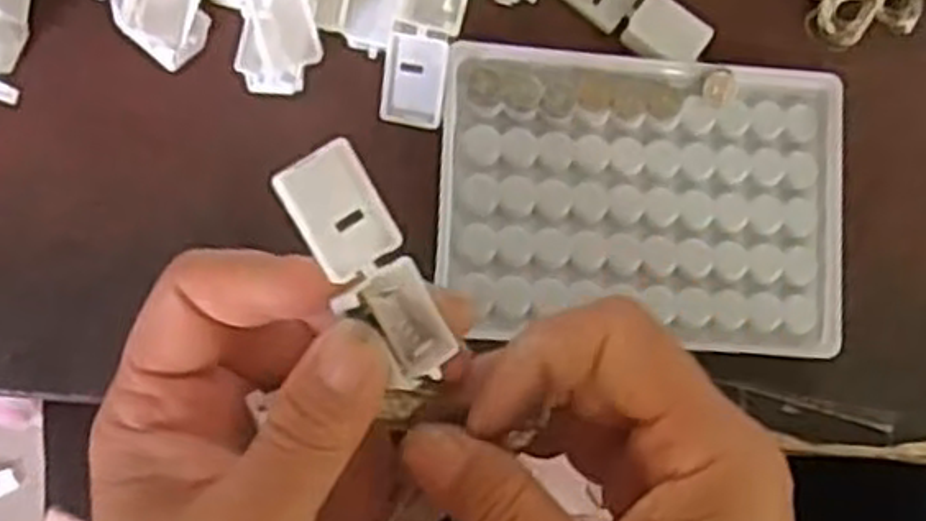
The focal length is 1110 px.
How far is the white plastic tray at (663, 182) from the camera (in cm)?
35.3
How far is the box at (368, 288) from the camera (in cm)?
24.7
